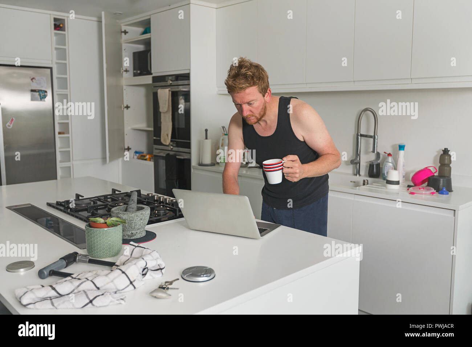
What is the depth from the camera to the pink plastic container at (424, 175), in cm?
268.6
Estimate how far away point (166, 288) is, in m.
1.053
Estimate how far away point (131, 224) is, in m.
1.500
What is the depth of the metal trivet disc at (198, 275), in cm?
115.3
